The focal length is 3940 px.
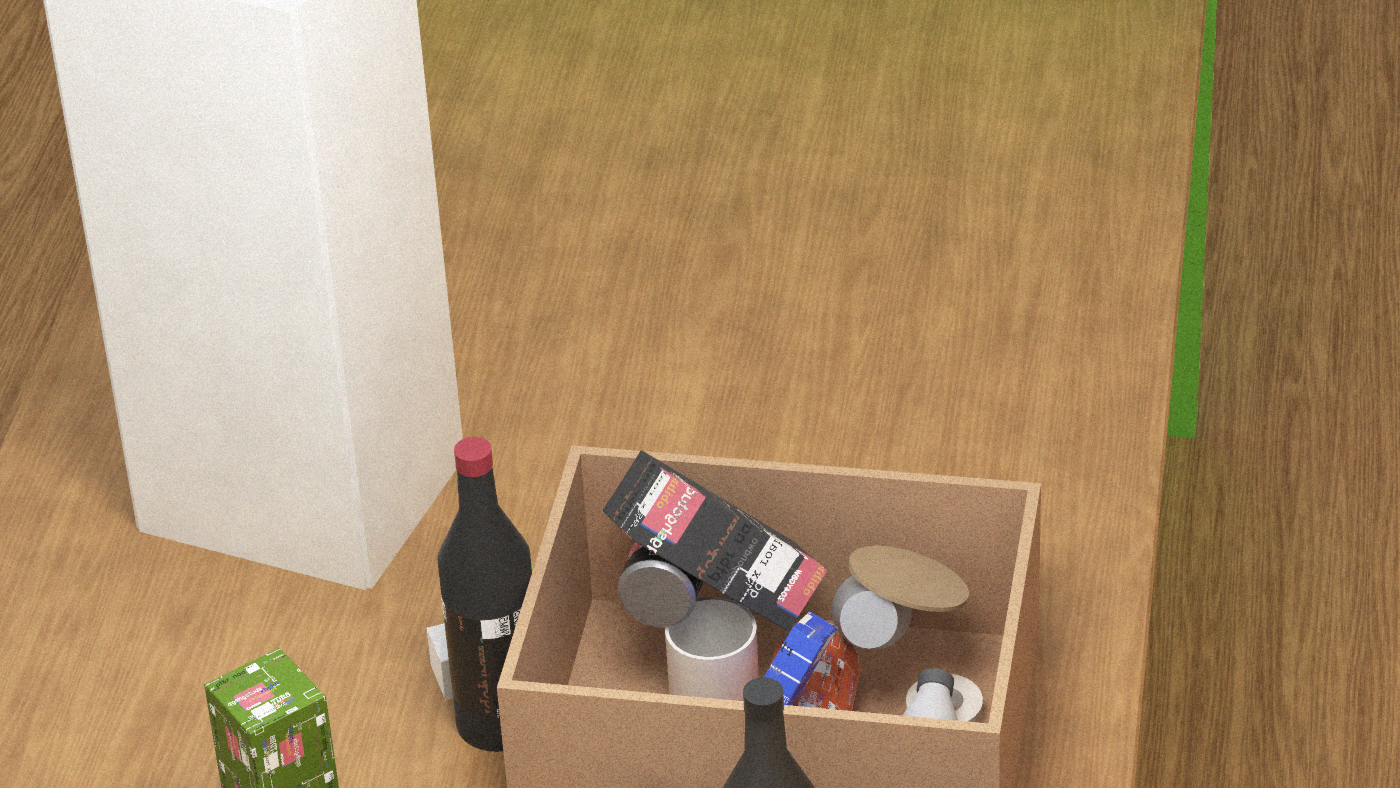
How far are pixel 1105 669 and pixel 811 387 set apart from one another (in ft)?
1.511

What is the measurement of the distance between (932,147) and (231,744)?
1177 millimetres

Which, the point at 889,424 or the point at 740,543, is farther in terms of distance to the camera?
the point at 889,424

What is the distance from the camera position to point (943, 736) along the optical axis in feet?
10.069

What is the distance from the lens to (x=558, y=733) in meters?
3.141

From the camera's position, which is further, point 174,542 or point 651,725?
point 174,542

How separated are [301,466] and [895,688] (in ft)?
1.795

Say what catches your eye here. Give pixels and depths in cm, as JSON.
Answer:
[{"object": "bottle", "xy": [480, 594], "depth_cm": 319.4}, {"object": "box", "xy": [801, 655], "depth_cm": 313.7}]

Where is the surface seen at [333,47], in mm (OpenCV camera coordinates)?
(-294, -278, 3159)

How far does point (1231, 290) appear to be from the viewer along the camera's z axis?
15.682ft

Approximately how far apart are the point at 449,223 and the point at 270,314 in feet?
1.969

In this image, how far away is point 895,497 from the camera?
3.308 meters

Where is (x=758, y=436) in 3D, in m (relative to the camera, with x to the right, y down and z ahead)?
(0.054, 0.039, 3.611)

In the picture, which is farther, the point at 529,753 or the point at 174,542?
the point at 174,542

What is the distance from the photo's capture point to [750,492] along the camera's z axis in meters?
3.333

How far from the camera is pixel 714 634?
331.7 centimetres

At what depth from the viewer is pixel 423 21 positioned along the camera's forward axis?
416.2cm

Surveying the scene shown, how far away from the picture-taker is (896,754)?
3090 millimetres
